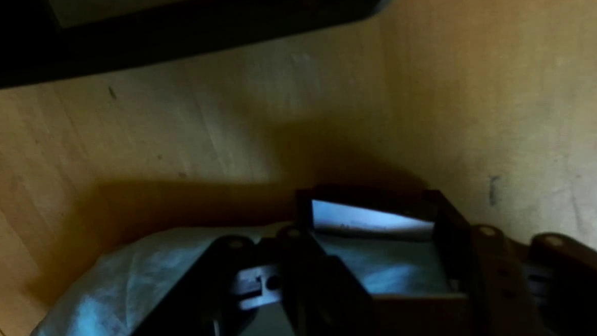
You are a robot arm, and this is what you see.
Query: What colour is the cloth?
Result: Pale blue
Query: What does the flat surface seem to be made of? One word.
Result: Wood
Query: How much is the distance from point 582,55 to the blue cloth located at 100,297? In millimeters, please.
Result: 230 mm.
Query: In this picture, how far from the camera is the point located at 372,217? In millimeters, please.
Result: 144 mm.
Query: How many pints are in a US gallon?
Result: There are 8 pints in a US gallon.
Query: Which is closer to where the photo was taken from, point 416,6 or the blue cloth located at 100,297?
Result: Point 416,6.
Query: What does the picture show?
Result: A dark robot gripper is over a pale blue cloth on a wooden surface, with part of a black object at the top left.
